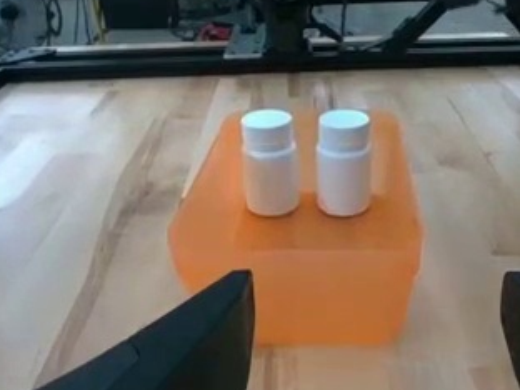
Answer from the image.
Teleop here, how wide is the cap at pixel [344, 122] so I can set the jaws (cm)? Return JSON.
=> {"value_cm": 3.5}
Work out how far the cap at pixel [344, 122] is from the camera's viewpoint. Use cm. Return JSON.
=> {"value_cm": 37.5}
